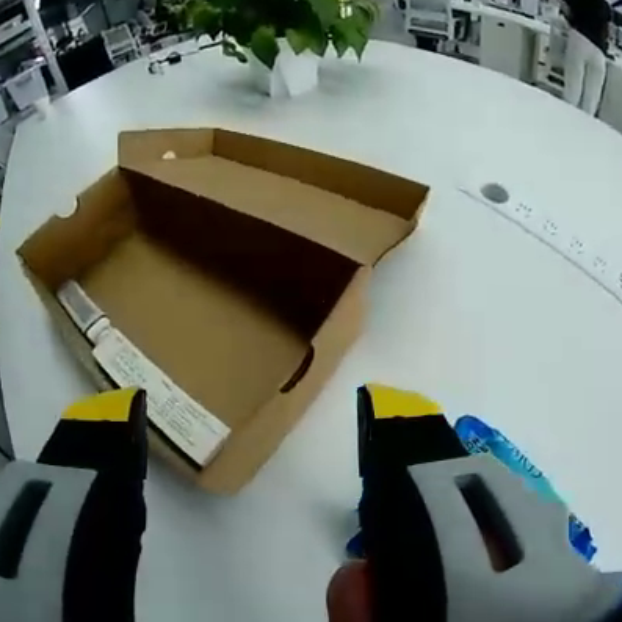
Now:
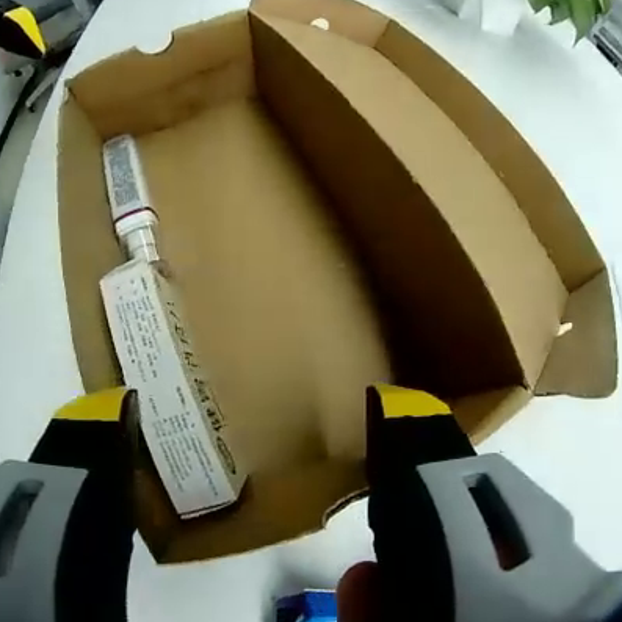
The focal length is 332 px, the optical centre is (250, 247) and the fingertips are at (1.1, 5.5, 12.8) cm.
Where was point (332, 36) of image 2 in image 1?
[180, 160]
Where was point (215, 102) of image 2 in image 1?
[122, 234]
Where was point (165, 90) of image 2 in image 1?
[87, 237]
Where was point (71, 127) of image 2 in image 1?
[35, 278]
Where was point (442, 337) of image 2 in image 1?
[316, 290]
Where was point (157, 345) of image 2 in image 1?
[140, 367]
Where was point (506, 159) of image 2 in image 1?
[326, 174]
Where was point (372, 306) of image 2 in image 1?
[272, 309]
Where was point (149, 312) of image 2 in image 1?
[129, 353]
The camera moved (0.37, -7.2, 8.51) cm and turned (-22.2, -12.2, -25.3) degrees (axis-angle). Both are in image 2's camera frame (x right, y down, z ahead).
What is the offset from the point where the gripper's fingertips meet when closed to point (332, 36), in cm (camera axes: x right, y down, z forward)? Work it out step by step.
Same point in image 1: (180, 160)
Lens distortion: too large to triangulate
Depth by eye ≈ 23.5 cm
Right of the camera ≈ 7.0 cm
Down from the camera ≈ -18.0 cm
Offset = (right, down, depth) − fingertips = (7.0, -18.0, 23.5) − (1.1, 5.5, 12.8) = (5.9, -23.5, 10.7) cm
If I closed now, would that point be between the fingertips? no
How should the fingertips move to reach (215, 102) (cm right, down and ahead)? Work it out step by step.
Same point in image 1: (122, 234)
Lens distortion: too large to triangulate
Depth by eye ≈ 27.2 cm
Right of the camera ≈ -3.1 cm
Down from the camera ≈ -12.8 cm
Offset = (right, down, depth) − fingertips = (-3.1, -12.8, 27.2) − (1.1, 5.5, 12.8) = (-4.2, -18.3, 14.4) cm
If I closed now, would that point be between the fingertips? no
